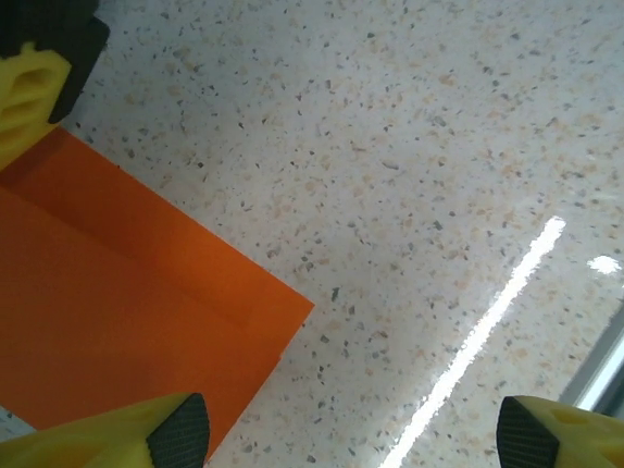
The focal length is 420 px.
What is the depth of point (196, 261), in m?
0.163
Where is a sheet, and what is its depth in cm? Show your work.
Location: (119, 295)
Opposite edges: (30, 423), (178, 210)
Apparent size = √((178 − 30)² + (423 − 210)²) = 259 px
Real size ≈ 9.9 cm
Distance from the camera = focal length × real size ÷ apparent size = 420 × 9.9 ÷ 259 = 16.1 cm
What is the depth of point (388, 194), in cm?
16.7
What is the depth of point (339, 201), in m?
0.166
